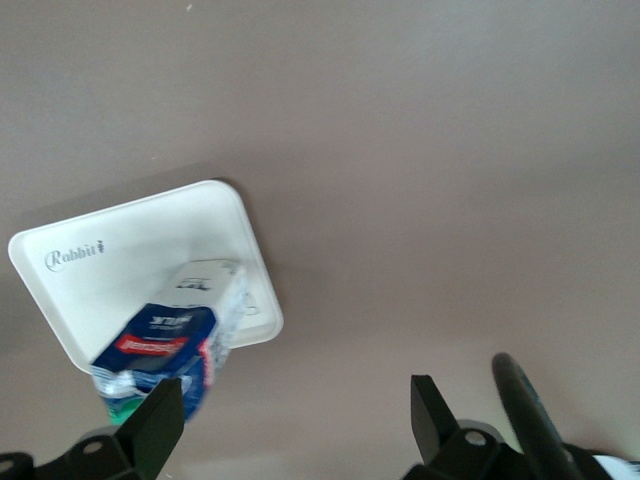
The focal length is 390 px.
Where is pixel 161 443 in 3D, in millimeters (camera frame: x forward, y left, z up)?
(129, 54, -68)

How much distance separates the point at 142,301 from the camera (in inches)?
19.18

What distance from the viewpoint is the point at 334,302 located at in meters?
0.492

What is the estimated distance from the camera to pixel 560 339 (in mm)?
500

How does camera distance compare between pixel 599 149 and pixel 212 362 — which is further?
pixel 599 149

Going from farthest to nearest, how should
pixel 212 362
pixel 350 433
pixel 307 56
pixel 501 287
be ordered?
1. pixel 350 433
2. pixel 501 287
3. pixel 307 56
4. pixel 212 362

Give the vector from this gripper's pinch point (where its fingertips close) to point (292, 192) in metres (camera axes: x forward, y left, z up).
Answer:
(0.278, 0.023, 0.116)

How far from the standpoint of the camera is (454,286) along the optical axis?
0.478m

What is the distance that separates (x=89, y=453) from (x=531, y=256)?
47.6cm

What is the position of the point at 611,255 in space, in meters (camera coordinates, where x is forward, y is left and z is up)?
(0.455, -0.343, -0.017)

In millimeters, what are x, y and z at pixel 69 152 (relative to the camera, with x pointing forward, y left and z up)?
(431, 285, 100)

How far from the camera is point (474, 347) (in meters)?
0.509

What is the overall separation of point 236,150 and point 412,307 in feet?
0.938

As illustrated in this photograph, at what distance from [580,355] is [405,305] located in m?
0.248

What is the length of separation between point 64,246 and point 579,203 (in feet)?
1.985

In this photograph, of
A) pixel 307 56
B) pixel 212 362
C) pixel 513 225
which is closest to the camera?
pixel 212 362

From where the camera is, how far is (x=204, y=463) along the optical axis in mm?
601

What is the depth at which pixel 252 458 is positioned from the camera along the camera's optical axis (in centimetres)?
59.5

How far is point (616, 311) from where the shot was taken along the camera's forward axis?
0.482 meters

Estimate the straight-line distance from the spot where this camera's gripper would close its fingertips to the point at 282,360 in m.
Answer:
0.381

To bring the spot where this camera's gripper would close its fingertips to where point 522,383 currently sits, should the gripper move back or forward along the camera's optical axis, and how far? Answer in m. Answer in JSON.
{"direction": "back", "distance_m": 0.038}

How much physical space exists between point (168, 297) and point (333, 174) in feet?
0.704

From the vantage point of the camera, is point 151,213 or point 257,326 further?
point 257,326

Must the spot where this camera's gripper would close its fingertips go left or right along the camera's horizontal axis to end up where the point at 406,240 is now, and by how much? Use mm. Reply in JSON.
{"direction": "right", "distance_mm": 110}

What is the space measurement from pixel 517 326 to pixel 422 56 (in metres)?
0.349

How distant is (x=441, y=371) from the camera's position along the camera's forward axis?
20.67 inches
